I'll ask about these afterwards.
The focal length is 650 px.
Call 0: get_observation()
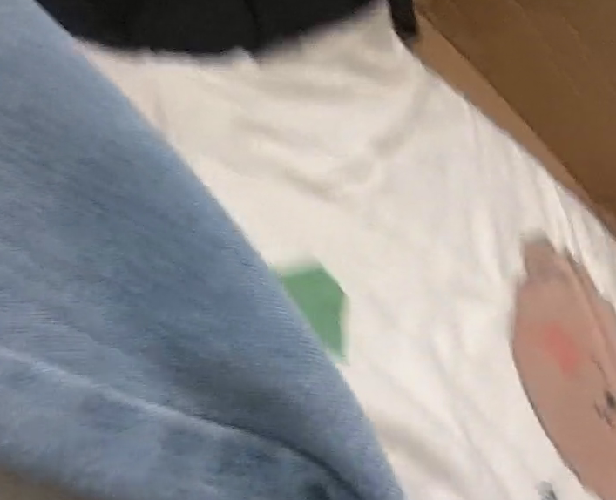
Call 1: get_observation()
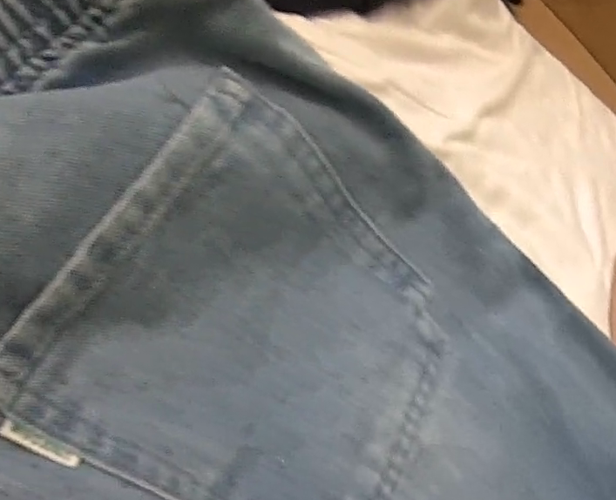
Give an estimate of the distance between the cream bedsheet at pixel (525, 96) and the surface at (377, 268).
24.6 cm.
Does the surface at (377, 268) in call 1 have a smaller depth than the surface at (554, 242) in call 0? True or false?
True.
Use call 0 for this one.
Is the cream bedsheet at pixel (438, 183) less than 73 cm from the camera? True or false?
True.
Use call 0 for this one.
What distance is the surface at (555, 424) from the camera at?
38.8 cm.
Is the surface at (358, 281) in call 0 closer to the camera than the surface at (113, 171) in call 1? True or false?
False.
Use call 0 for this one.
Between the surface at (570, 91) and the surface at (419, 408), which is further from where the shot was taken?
The surface at (570, 91).
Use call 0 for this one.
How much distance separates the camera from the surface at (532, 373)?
40.5 cm.
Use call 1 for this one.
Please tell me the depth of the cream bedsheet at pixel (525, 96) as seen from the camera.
43.3 cm.
